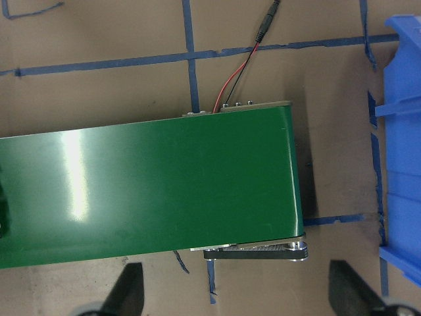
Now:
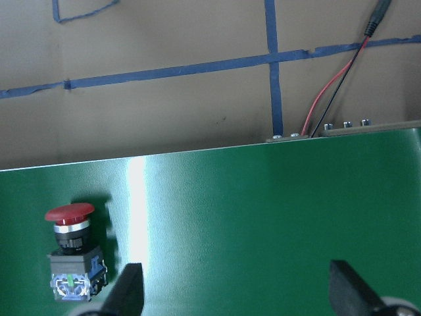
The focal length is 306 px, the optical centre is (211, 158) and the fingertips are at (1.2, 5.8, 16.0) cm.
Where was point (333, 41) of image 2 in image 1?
[234, 44]
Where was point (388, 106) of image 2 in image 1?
[273, 94]
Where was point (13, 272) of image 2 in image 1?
out of view
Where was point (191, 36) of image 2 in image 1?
[125, 36]
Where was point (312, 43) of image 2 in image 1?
[219, 45]
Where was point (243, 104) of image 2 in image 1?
[168, 91]
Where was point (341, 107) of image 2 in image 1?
[241, 94]
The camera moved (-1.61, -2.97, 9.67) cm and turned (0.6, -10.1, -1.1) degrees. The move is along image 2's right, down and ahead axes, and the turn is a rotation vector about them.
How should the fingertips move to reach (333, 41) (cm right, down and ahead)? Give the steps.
Match in image 1: (234, 44)
Lens distortion: small
Corrected for the turn = (234, 44) rotated by (-0.6, 10.1, 1.1) degrees = (292, 45)
Disparity in x = 292 - 333 = -41 px
Pixels from centre = 292 - 211 = 81 px
Depth = (focal length · move right - pixels from centre · move ahead) / disparity = (306 · (-1.61) - 81 · 9.67) / (-41) = (-492.66 - 783.27) / (-41) = -1275.93 / (-41) = 31.1 cm
Right of the camera = (x - centre x) · depth / focal length = (333 - 211) · 31.1 / 306 = 12.4 cm
Down from the camera = (y - centre y) · depth / focal length = (41 - 158) · 31.1 / 306 = -11.9 cm
From the fingertips = (right, down, depth) - fingertips = (12.4, -11.9, 31.1) - (1.2, 5.8, 16.0) = (11.2, -17.7, 15.1) cm
Is that point where the fingertips would close? no
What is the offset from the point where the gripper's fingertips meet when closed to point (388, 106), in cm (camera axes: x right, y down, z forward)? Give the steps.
Match in image 1: (273, 94)
Lens distortion: small
Corrected for the turn = (273, 94) rotated by (-0.6, 10.1, 1.1) degrees = (333, 96)
Disparity in x = 333 - 388 = -55 px
Pixels from centre = 333 - 211 = 122 px
Depth = (focal length · move right - pixels from centre · move ahead) / disparity = (306 · (-1.61) - 122 · 9.67) / (-55) = (-492.66 - 1179.74) / (-55) = -1672.4 / (-55) = 30.4 cm
Right of the camera = (x - centre x) · depth / focal length = (388 - 211) · 30.4 / 306 = 17.6 cm
Down from the camera = (y - centre y) · depth / focal length = (106 - 158) · 30.4 / 306 = -5.2 cm
From the fingertips = (right, down, depth) - fingertips = (17.6, -5.2, 30.4) - (1.2, 5.8, 16.0) = (16.4, -11.0, 14.4) cm
Is that point where the fingertips would close? no
